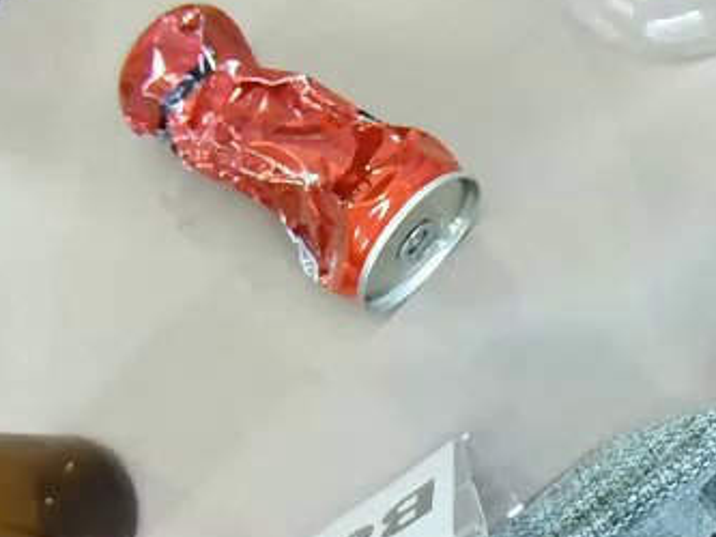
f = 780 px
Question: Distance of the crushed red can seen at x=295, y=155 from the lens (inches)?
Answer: 9.3

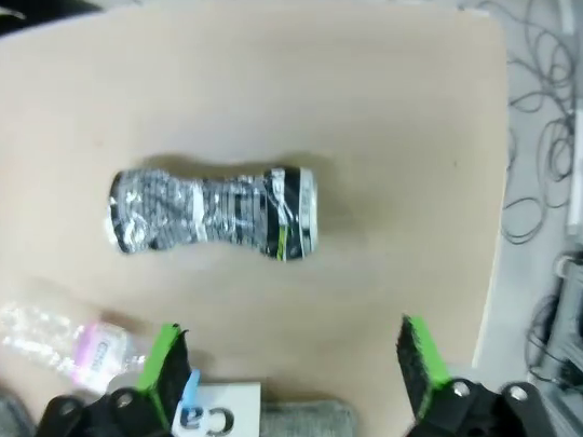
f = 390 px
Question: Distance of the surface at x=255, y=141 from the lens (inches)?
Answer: 10.4

